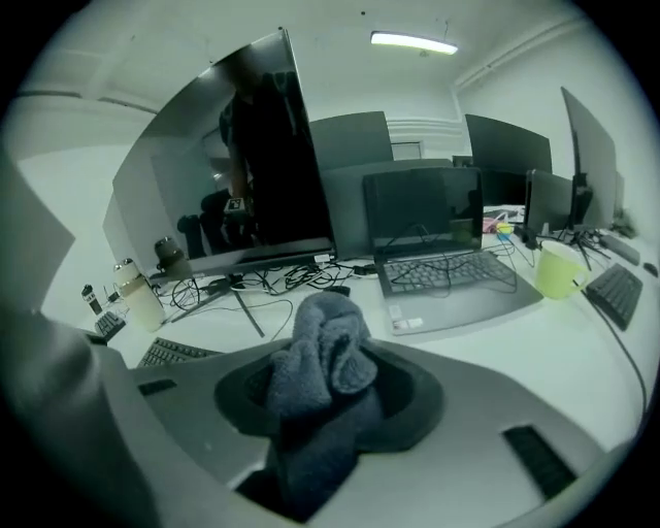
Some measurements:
camera distance: the point at (317, 241) less than the point at (311, 339)?
No.

camera distance: the bunched grey cloth at (324, 351) less than the point at (430, 172)?
Yes.

camera distance: the point at (337, 322) less than the point at (189, 231)?
Yes.

camera distance: the point at (397, 185) less than the point at (336, 215)?
Yes.

